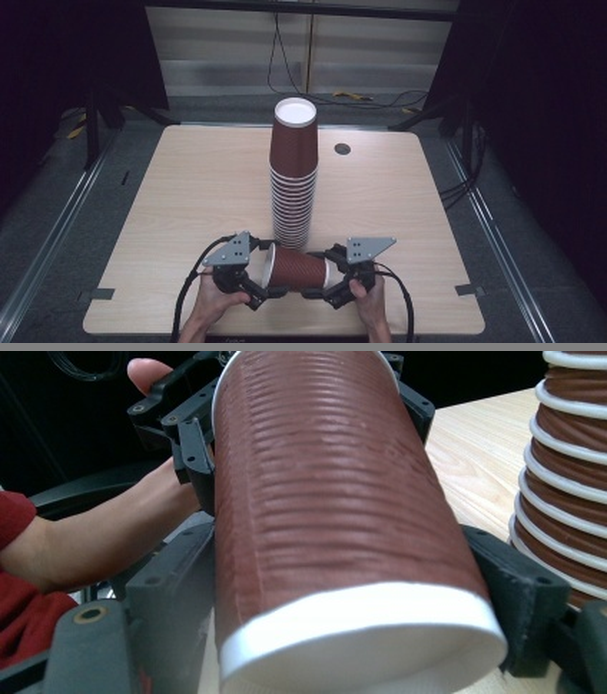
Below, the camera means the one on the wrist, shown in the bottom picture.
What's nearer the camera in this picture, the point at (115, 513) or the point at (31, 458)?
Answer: The point at (115, 513)
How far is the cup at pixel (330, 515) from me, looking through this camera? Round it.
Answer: 7 cm
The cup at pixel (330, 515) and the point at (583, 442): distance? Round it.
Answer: 11 cm
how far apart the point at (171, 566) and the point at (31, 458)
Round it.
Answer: 142 cm
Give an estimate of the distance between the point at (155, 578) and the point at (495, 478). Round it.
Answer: 32 cm
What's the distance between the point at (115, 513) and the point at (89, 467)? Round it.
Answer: 114 cm
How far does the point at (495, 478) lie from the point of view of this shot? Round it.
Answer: 29 cm
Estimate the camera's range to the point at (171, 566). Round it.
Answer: 7 cm
